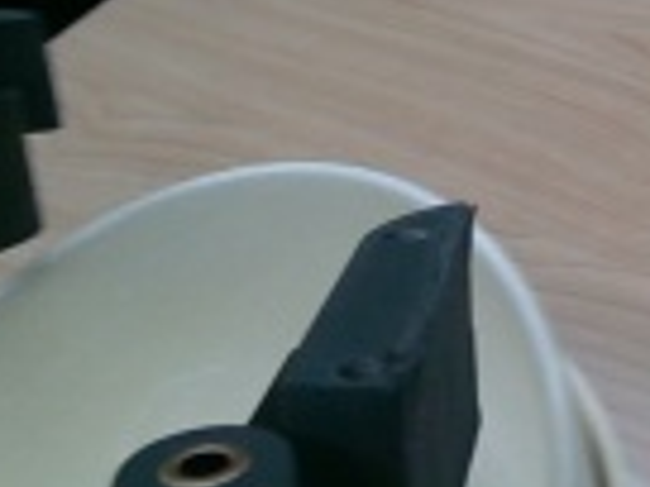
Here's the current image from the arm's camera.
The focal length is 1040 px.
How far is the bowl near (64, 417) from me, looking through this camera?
Depth: 18.9 centimetres.

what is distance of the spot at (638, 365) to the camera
Close to 25.9 centimetres.

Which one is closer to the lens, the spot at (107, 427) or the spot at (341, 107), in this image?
Going with the spot at (107, 427).

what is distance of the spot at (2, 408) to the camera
Close to 18.6 centimetres.

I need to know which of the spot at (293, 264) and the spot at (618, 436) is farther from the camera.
The spot at (618, 436) is more distant.

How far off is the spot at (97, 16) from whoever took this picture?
54.4 centimetres or so.

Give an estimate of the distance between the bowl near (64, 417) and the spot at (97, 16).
Straight line: 38.7 centimetres.

